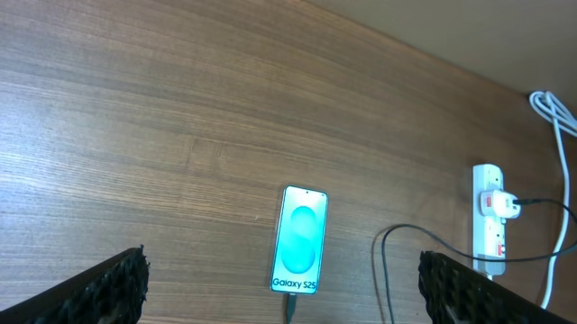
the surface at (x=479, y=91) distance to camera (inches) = 25.2
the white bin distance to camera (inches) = can't see any white bin
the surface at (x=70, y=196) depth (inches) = 13.1
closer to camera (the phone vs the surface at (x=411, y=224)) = phone
